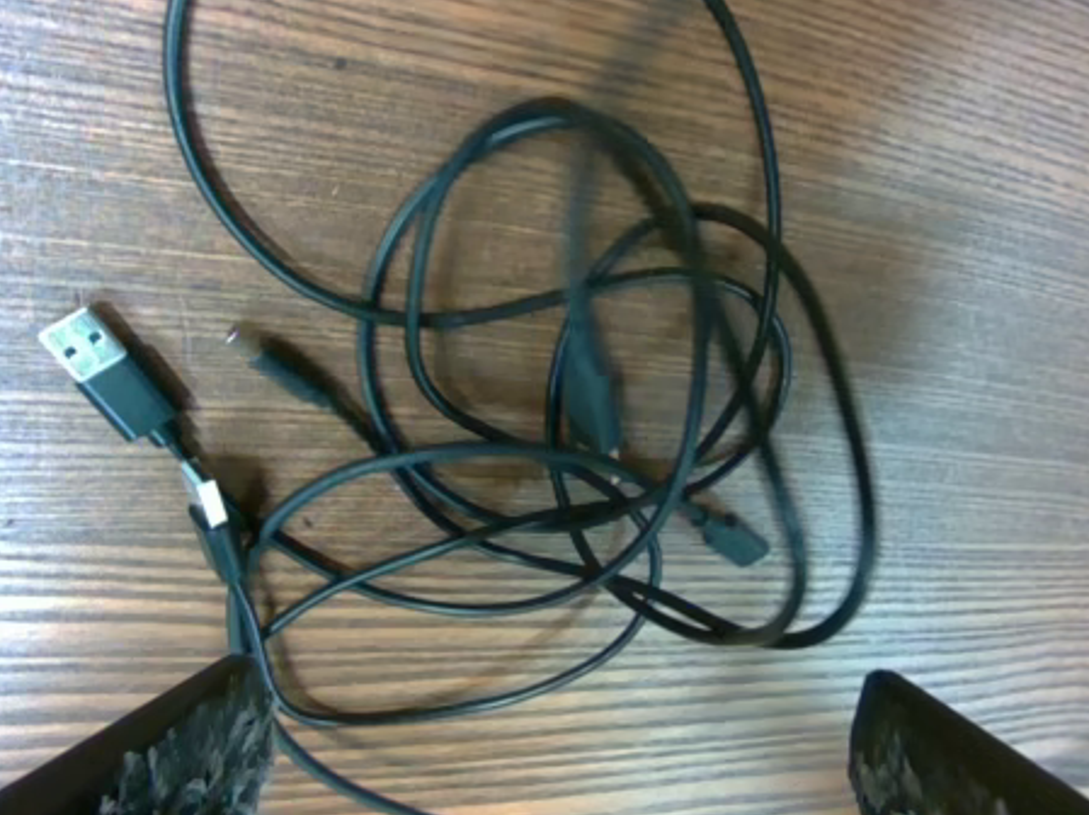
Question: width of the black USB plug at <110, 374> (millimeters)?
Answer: 13 mm.

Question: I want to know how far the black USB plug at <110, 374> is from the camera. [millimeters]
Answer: 170 mm.

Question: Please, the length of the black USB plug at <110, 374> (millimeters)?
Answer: 35 mm.

